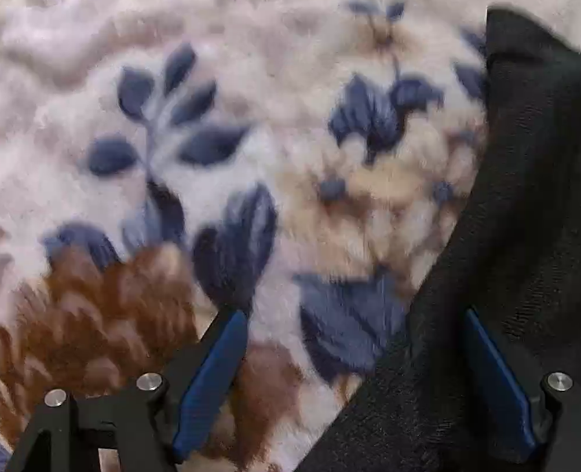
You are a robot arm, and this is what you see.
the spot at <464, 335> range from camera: 105 mm.
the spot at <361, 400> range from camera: 107 mm.
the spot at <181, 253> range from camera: 118 mm.
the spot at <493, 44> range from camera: 132 mm.
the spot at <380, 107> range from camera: 130 mm.
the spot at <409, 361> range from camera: 108 mm.
